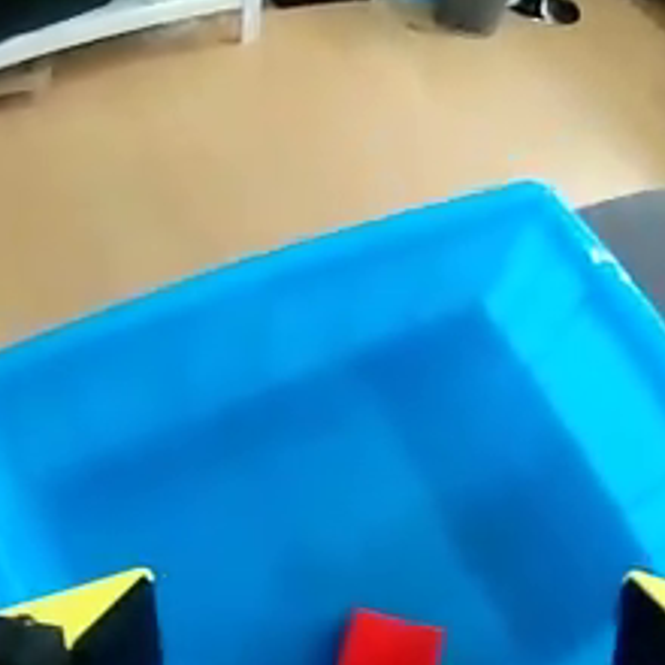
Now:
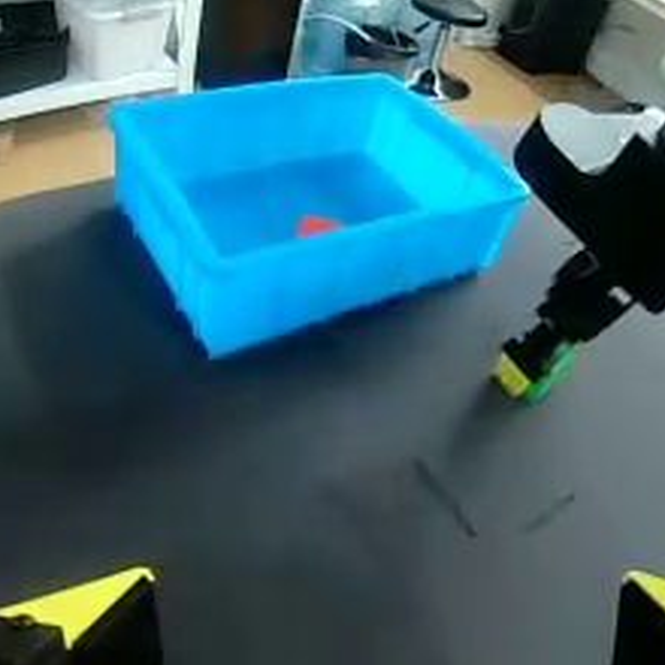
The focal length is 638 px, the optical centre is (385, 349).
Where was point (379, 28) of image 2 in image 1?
out of view
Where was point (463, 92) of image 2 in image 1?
[573, 15]
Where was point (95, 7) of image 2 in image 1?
out of view
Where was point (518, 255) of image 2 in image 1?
out of view
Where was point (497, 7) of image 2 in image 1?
out of view
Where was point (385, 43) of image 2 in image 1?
out of view
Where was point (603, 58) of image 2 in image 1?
out of view
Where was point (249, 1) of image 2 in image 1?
out of view
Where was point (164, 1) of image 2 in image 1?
out of view
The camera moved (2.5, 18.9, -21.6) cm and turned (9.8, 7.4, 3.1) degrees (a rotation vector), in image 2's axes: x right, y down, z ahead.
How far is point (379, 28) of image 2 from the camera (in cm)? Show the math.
Same point in image 1: out of view, so can't triangulate
Depth: about 204.6 cm
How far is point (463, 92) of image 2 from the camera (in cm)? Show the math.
Same point in image 1: (573, 15)
Lens distortion: too large to triangulate
Depth: about 238.3 cm
